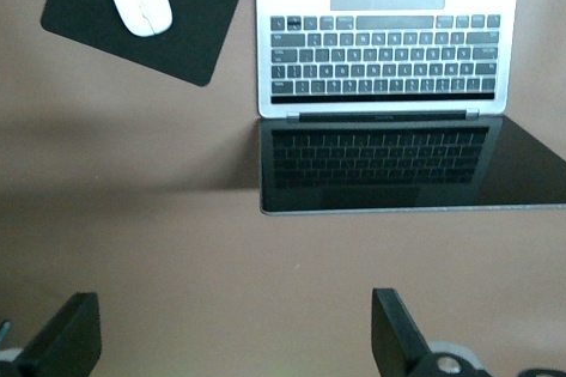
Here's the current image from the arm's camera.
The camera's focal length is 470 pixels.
| gap fingertips the laptop at [384, 25] | 44.0 cm |
